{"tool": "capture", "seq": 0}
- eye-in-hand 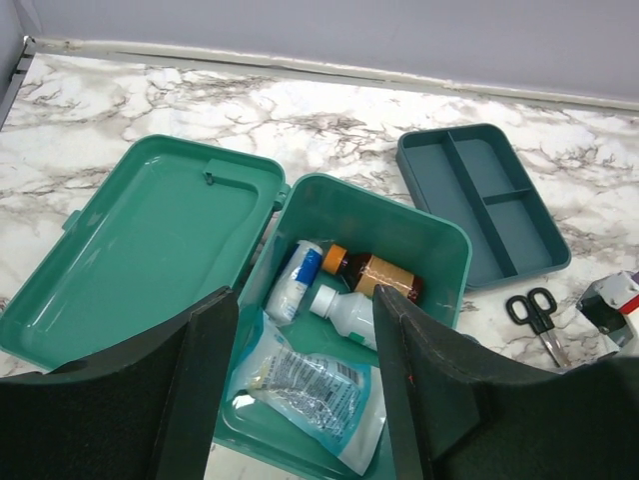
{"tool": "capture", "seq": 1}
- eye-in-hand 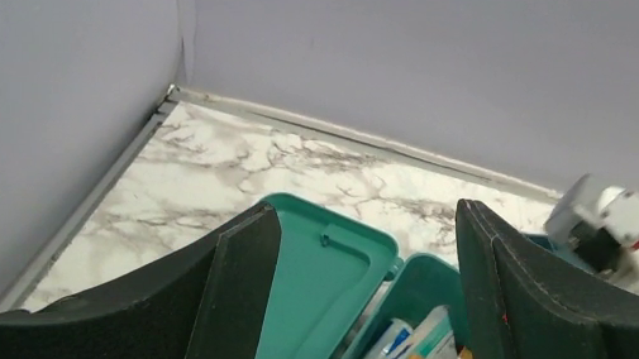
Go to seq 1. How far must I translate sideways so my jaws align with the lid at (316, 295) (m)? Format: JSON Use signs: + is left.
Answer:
{"left_m": 0.058}
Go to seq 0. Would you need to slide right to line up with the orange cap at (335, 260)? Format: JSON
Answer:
{"value": true}
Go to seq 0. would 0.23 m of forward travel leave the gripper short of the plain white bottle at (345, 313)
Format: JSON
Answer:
{"value": false}
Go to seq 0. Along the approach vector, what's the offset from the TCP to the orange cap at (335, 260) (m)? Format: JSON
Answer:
{"value_m": 0.160}
